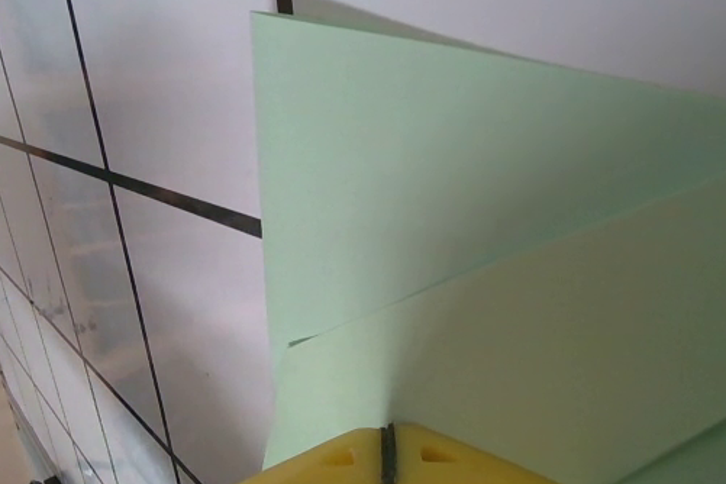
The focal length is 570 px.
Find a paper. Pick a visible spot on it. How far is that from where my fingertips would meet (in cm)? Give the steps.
Where the fingertips would meet: pixel (391, 459), depth ≈ 9.3 cm
Paper: pixel (577, 357), depth ≈ 6.5 cm
Ahead = object depth − fingertip depth = 6.5 − 9.3 = -2.8 cm
Right of the fingertips ≈ 2.0 cm
Down from the fingertips ≈ -2.2 cm
Total distance = √(ahead² + right² + down²) = √((-2.8)² + 2.0² + (-2.2)²) = 4.1 cm
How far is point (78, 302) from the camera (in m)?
0.24
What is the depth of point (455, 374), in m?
0.08
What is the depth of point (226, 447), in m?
0.16
